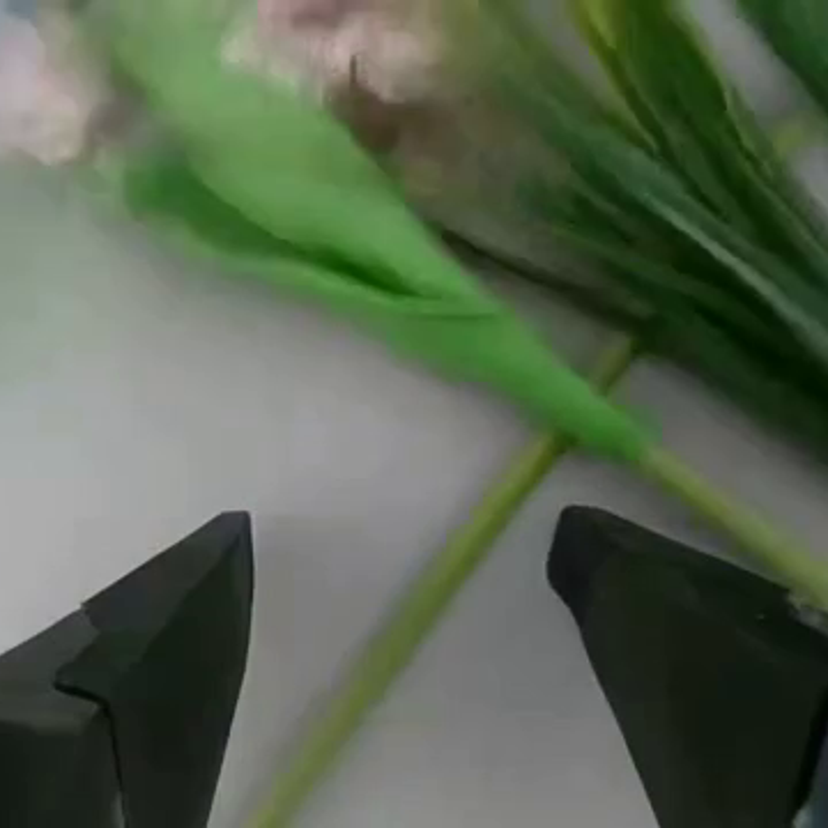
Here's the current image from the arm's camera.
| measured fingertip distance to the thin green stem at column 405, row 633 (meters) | 0.012 |
